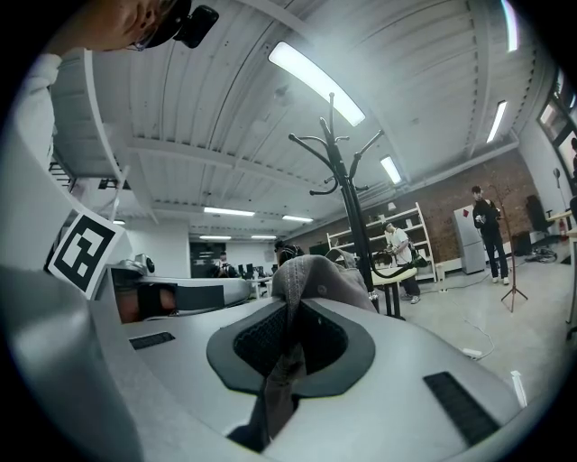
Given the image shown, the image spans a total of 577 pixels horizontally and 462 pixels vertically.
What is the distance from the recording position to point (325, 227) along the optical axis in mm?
4721

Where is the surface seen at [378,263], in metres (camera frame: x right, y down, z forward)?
(2.313, 0.875, 3.340)

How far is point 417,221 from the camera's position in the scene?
2.64 meters

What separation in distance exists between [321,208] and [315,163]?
2248mm

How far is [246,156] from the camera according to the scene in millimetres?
2012

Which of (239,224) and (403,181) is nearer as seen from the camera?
(403,181)

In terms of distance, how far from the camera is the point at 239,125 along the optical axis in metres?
1.45

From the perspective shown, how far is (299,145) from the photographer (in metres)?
1.96

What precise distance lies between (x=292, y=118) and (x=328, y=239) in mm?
3678

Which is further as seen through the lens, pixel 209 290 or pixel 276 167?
pixel 276 167

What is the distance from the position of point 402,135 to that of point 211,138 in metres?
3.04

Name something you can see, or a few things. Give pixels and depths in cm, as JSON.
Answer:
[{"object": "coat rack", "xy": [352, 217], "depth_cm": 41.4}]

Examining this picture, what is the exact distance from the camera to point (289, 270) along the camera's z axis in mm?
105

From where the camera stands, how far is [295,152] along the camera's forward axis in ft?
6.84

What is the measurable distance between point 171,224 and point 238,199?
254.4 cm

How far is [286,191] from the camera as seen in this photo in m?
3.27

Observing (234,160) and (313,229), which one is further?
(313,229)

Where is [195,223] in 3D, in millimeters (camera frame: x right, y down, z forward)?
(-3234, -258, 3877)
